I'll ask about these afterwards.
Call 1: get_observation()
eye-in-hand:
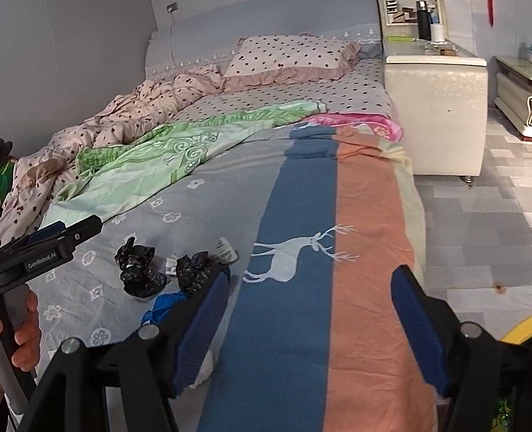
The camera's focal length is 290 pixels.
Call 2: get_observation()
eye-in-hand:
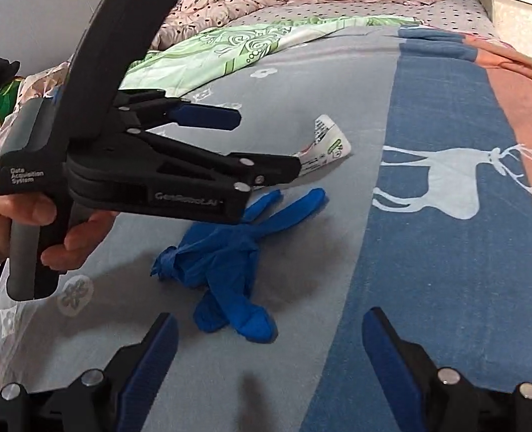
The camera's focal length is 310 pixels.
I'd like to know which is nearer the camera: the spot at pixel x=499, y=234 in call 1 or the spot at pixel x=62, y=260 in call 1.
The spot at pixel x=62, y=260 in call 1.
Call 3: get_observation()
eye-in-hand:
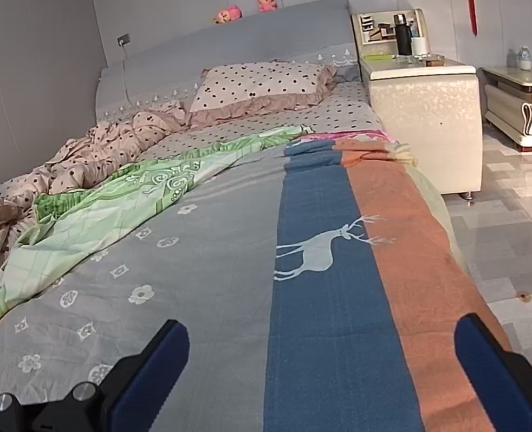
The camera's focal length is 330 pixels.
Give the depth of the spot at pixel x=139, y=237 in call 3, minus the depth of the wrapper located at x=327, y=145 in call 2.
0.44 m.
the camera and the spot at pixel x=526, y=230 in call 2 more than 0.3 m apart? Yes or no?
No.
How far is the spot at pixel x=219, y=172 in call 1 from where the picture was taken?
0.73 m.
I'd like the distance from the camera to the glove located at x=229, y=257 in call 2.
0.19 m.
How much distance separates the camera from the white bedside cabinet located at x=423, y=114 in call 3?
1.17 m.
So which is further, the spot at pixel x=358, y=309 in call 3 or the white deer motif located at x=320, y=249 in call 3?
The white deer motif located at x=320, y=249 in call 3.
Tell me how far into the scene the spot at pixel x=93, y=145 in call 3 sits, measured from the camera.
1.73 m.
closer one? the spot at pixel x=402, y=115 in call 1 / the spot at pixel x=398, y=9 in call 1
The spot at pixel x=402, y=115 in call 1.
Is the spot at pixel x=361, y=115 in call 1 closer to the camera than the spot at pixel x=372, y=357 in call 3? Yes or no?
No.
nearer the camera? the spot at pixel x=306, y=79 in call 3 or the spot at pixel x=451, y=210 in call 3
The spot at pixel x=451, y=210 in call 3.
